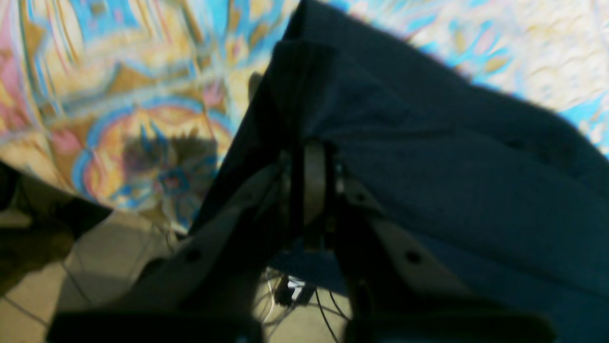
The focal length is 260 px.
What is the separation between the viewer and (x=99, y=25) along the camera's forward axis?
0.121 m

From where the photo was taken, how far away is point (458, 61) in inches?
5.96

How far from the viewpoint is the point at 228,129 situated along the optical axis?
0.135m

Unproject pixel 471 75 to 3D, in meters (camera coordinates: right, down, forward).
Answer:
(0.098, -0.059, 0.154)

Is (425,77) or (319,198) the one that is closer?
(319,198)

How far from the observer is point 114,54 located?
0.123 metres

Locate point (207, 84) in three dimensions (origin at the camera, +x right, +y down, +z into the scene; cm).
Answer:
(-5.2, -4.6, 13.1)

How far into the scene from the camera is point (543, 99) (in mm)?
164

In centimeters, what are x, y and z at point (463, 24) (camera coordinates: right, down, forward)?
(8.9, -8.6, 14.7)

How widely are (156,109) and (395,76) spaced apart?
130 millimetres

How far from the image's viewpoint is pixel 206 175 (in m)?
0.137

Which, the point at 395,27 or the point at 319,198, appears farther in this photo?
the point at 395,27

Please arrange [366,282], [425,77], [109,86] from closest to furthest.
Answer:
[366,282] < [109,86] < [425,77]

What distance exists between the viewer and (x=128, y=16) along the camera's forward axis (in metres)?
0.122

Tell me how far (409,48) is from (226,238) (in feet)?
0.468

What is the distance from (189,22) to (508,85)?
7.30 inches

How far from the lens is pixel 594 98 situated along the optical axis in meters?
0.169

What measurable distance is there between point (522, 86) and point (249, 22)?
0.548 ft

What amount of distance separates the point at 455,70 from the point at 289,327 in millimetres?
1106

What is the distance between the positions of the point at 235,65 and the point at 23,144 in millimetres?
110

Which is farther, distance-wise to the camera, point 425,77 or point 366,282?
point 425,77

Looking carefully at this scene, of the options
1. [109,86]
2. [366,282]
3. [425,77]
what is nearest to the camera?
[366,282]

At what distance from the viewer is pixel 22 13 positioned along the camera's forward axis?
116 mm
